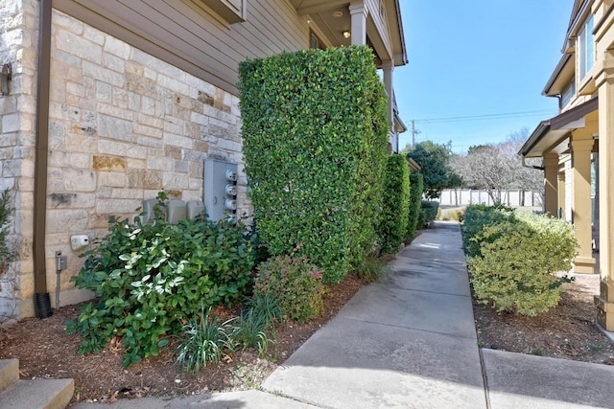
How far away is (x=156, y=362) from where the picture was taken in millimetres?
2748

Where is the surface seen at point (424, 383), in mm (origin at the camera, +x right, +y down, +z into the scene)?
(872, 1331, 2568)

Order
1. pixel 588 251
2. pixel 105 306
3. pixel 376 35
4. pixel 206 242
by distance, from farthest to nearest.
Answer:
pixel 376 35, pixel 588 251, pixel 206 242, pixel 105 306

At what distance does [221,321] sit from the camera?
3438mm

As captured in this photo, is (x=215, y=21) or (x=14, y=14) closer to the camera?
(x=14, y=14)

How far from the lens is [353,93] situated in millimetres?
3938

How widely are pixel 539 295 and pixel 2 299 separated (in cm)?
529

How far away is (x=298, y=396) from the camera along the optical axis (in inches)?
94.3

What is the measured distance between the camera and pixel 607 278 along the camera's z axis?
11.9 ft

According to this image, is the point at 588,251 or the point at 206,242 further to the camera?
the point at 588,251

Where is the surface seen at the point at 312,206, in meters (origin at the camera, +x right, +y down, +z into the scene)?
(0.06, 0.02, 4.07)

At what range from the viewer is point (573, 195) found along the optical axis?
6.79 meters

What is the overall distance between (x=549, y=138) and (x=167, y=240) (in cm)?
795

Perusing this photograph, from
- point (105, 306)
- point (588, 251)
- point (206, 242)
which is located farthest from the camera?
point (588, 251)

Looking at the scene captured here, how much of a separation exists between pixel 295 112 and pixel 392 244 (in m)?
4.61

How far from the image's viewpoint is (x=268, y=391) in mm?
2455

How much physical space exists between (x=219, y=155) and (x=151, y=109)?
137cm

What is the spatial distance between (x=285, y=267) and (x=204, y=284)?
913mm

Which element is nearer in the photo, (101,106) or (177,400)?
(177,400)

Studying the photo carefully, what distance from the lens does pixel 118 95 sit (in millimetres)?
3992

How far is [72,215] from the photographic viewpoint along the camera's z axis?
352 centimetres

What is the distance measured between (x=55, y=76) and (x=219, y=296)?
2.68 metres

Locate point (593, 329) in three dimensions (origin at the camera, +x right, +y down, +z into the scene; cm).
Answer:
(305, 133, 368)
